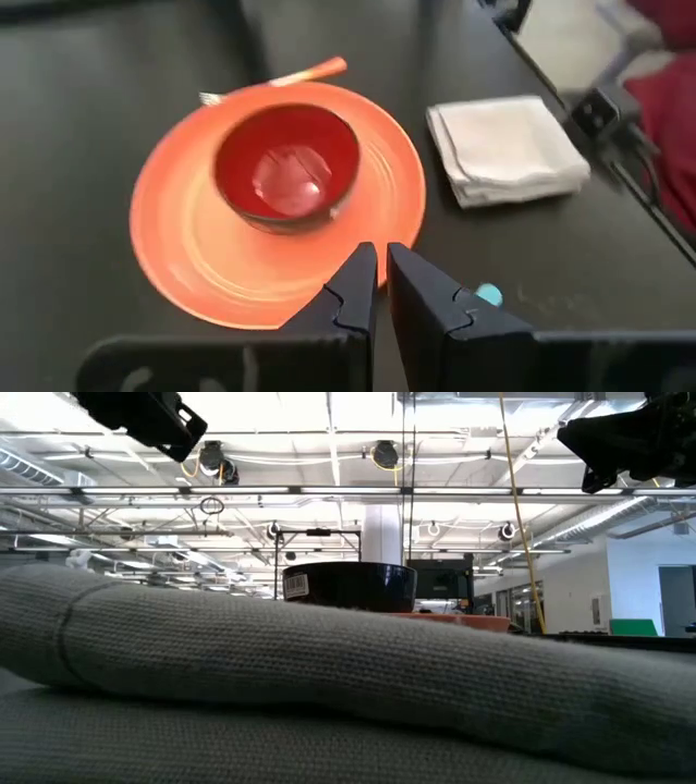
Report the depth value at the plate at column 185, row 239.
30.3 centimeters
How far would I have to move to get from the surface at column 56, row 176 to the plate at column 185, row 239 in a straight line?
18.7 centimeters
Determine the additional camera distance of the surface at column 56, row 176 over the surface at column 600, row 326.
9.3 centimeters
Looking at this photo, what's the depth of the surface at column 270, row 274?
29.1 centimeters
How far from the camera would you say the surface at column 295, row 16 is?
50.2 centimeters
Please tell me the depth of the surface at column 303, row 153 as seen from the camera.
31.6 centimeters
In this image, is the surface at column 543, row 134 over 20 centimeters away from the camera? True or false?
true
